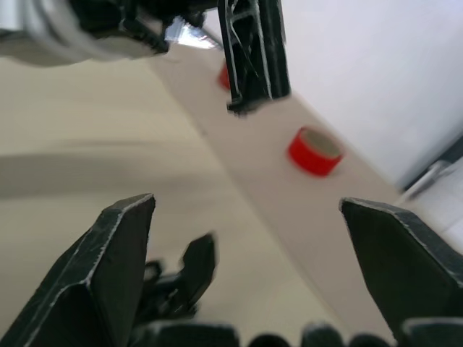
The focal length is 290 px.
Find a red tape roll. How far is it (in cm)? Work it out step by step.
Position in the image: (312, 150)
Endpoints: (293, 139), (336, 165)
Apparent span = √((336 - 293)² + (165 - 139)²) = 50 px
Physical span ≈ 9.0 cm
Depth = focal length × physical span / apparent span = 290 × 9.0 / 50 = 52.2 cm
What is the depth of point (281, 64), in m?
0.132
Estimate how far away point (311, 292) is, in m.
0.324
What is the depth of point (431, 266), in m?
0.062
